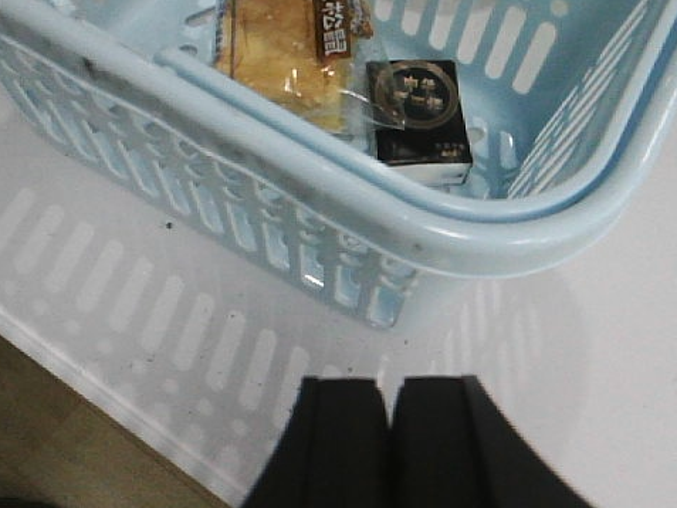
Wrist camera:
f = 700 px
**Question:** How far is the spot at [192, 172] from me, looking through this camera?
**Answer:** 301 mm.

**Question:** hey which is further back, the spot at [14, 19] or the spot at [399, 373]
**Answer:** The spot at [399, 373].

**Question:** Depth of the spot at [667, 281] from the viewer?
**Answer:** 393 mm.

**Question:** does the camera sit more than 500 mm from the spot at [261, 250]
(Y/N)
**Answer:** N.

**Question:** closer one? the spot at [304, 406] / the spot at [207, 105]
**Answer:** The spot at [304, 406].

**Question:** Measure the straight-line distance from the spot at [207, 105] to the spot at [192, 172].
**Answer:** 105 mm.

